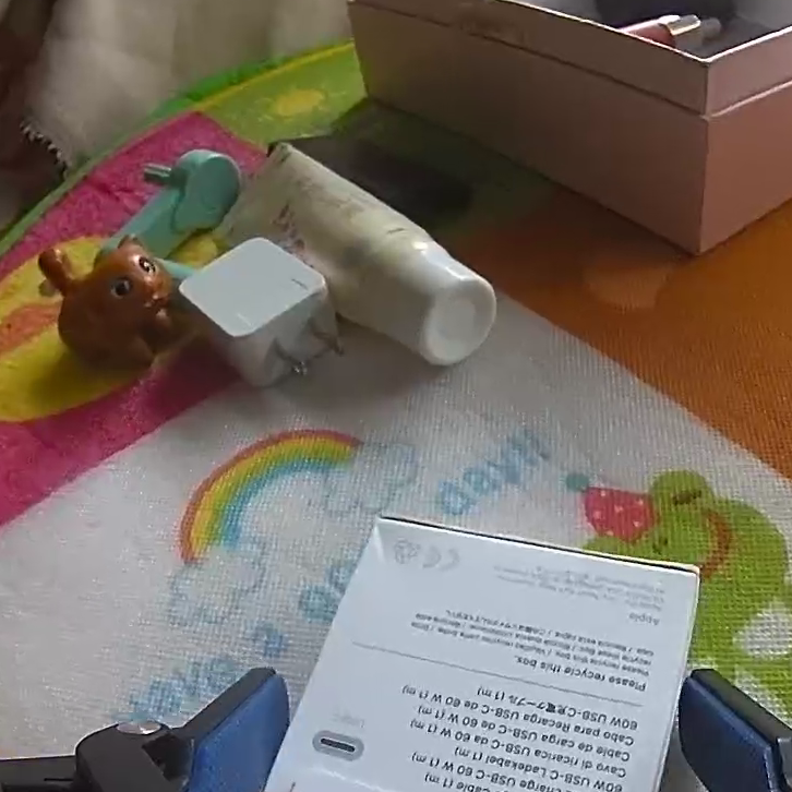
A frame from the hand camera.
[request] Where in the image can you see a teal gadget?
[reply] (194, 190)
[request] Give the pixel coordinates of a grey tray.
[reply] no grey tray in this image
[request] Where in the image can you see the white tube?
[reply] (368, 250)
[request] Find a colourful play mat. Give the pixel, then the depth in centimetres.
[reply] (696, 380), 21.8 centimetres
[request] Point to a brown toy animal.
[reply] (117, 300)
